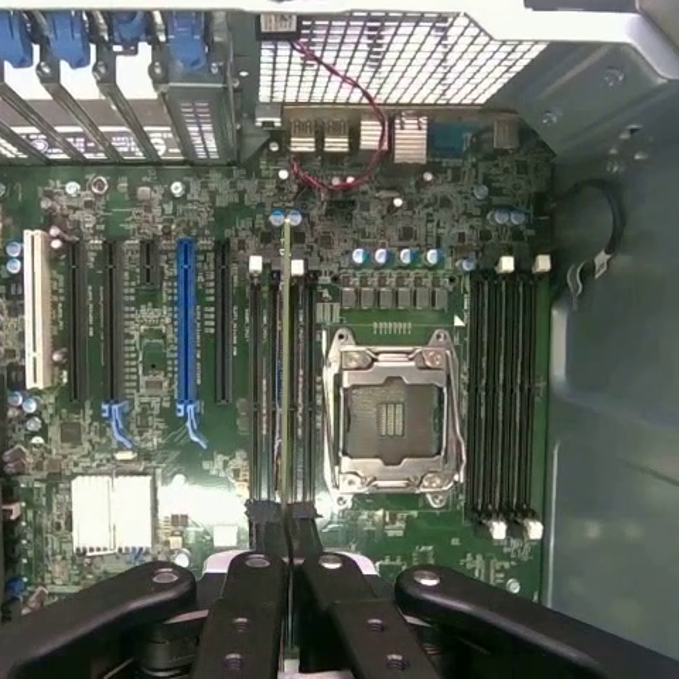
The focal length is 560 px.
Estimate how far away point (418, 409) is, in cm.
31.8
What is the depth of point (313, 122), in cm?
29.5
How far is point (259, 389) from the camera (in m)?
0.317
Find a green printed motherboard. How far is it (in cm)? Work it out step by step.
Location: (227, 335)
Opposite edges: (8, 379), (546, 368)
Span in pixels = sqrt((546 - 8)^2 + (379 - 368)^2) = 538 px
Actual span ≈ 30.6 cm
Depth = focal length * actual span / span in pixels = 560 * 30.6 / 538 = 31.9 cm
